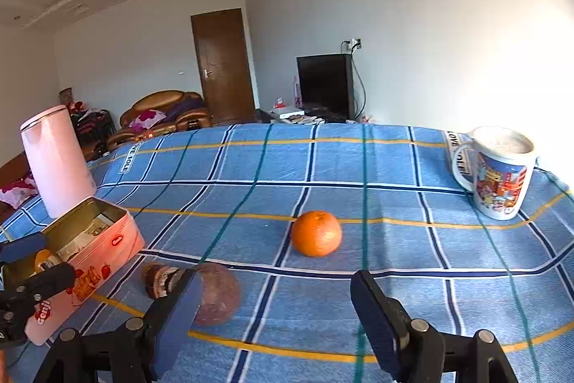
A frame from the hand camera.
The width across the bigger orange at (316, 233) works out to 4.8 cm.
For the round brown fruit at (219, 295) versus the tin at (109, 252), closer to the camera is the round brown fruit.
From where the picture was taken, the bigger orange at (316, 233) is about 21.8 cm away.
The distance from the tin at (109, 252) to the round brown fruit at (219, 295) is 15.8 cm.
